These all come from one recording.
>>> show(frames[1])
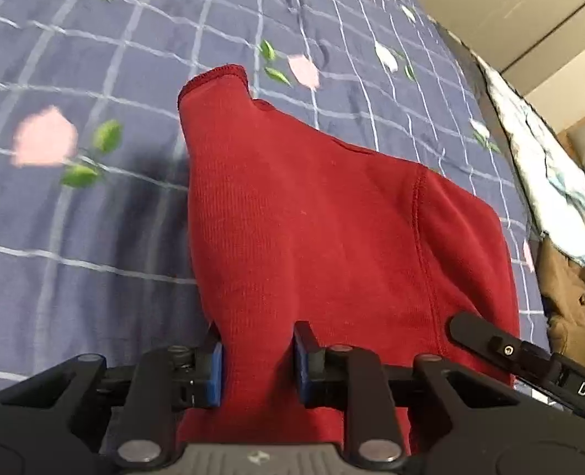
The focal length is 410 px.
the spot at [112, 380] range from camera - 8.6 centimetres
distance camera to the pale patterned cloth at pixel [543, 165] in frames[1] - 91.2 centimetres
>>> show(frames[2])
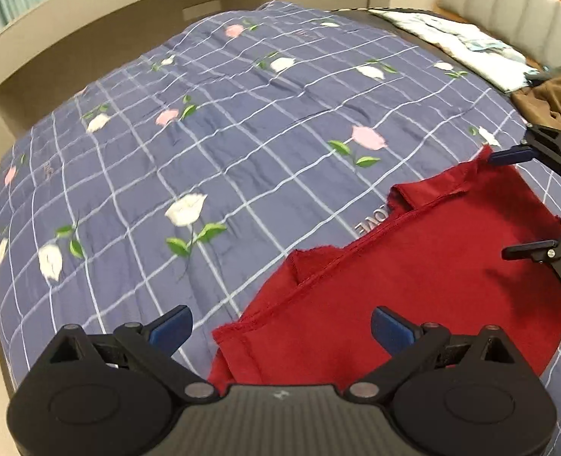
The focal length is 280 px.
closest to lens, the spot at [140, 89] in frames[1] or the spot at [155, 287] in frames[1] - the spot at [155, 287] in frames[1]
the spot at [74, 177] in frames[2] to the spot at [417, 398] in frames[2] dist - 45.9 centimetres
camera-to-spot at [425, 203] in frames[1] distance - 24.9 centimetres
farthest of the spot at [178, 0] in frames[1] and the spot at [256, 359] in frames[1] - the spot at [178, 0] in frames[1]
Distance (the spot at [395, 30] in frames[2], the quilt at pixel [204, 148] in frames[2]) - 82.4 centimetres
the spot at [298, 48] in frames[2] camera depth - 49.5 centimetres
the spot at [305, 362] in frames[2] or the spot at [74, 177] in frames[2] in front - the spot at [305, 362] in frames[2]
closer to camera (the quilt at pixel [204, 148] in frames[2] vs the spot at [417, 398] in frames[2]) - the spot at [417, 398] in frames[2]
